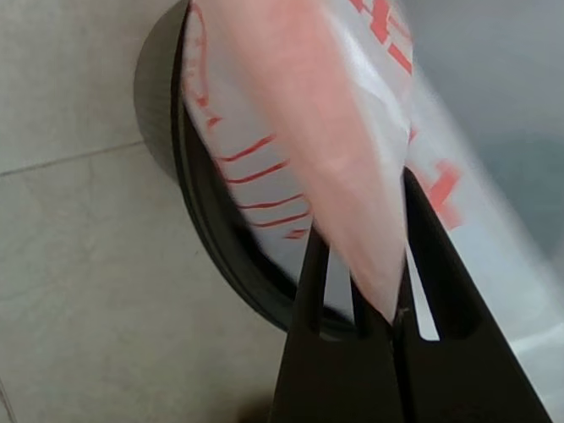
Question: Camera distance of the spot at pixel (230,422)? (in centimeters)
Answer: 57.6 centimeters

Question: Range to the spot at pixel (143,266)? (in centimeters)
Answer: 50.5 centimeters

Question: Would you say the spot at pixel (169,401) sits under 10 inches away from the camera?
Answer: no

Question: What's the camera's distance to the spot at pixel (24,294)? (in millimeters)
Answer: 467 millimeters

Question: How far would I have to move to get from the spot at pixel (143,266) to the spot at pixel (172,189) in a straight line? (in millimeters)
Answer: 74 millimeters

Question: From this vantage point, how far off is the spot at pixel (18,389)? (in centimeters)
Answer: 48.1 centimeters

